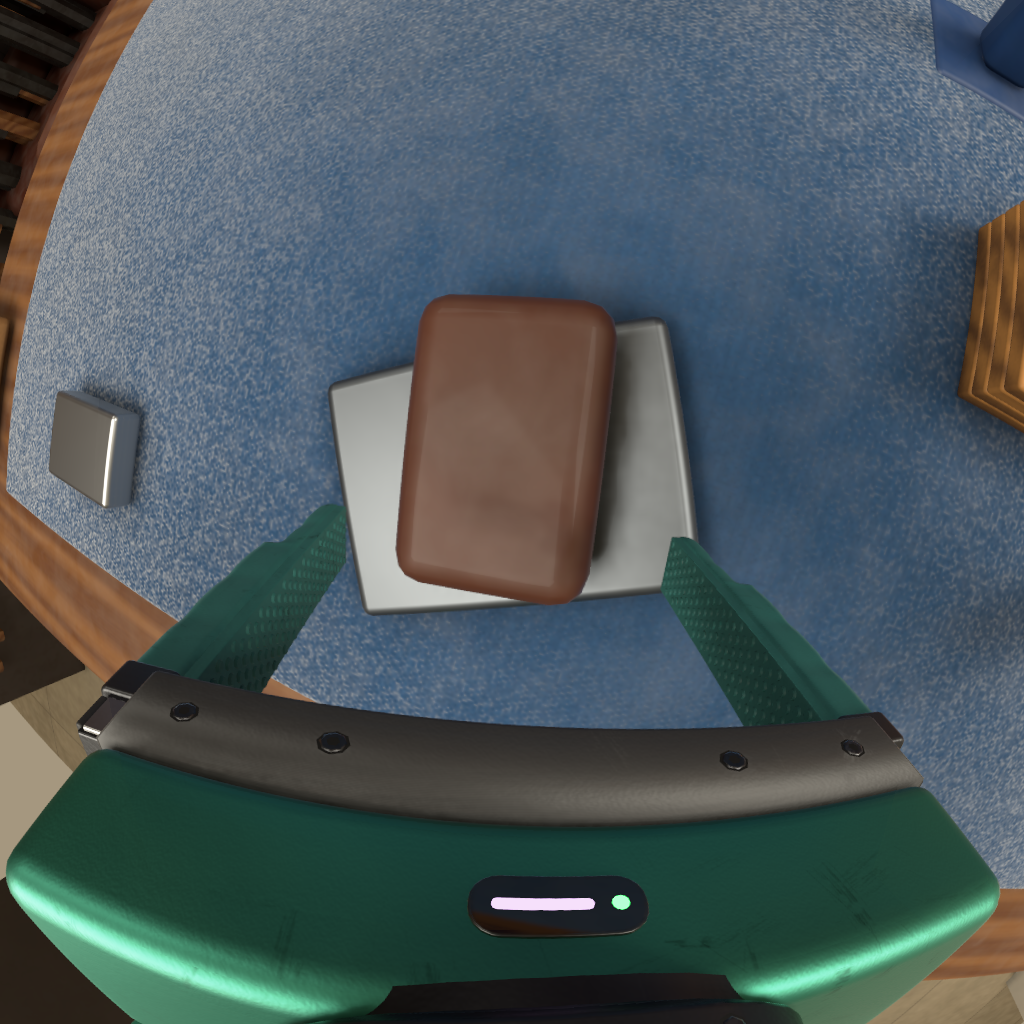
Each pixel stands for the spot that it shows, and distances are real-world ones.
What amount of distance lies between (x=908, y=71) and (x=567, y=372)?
0.380 metres

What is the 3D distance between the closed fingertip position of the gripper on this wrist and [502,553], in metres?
0.054

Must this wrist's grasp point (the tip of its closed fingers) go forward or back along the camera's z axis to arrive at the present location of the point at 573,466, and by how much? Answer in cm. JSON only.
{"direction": "forward", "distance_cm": 4.3}

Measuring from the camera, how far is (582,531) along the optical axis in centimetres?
25.8

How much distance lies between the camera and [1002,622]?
10.21 inches

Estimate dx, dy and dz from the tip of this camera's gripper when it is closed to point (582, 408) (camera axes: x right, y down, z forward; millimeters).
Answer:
(35, -64, 40)

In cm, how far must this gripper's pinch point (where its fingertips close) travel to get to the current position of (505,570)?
5.6

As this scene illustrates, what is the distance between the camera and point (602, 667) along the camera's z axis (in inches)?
13.11

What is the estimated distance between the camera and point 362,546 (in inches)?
13.22

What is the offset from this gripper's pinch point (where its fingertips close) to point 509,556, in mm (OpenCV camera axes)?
(0, 7, 53)

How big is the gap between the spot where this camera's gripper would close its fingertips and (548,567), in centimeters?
5.5

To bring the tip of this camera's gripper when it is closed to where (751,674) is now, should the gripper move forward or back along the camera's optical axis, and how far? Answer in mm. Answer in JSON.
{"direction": "back", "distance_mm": 78}

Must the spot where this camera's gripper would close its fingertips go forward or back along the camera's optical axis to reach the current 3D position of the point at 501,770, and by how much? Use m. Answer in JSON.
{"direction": "back", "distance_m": 0.142}

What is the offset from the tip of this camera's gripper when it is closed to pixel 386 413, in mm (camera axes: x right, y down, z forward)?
(-76, -76, 113)

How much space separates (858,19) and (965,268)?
0.222 metres

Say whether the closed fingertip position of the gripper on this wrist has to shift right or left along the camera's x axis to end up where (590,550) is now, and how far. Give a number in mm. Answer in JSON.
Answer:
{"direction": "right", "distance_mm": 41}

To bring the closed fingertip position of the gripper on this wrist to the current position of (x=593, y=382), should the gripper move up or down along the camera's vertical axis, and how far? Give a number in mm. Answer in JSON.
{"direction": "up", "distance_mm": 77}

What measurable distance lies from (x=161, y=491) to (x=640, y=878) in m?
0.492

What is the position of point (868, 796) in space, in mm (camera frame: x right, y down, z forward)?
(54, 43, 60)

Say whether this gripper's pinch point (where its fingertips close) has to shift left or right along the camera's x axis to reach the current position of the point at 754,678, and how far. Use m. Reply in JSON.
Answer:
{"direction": "right", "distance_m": 0.067}
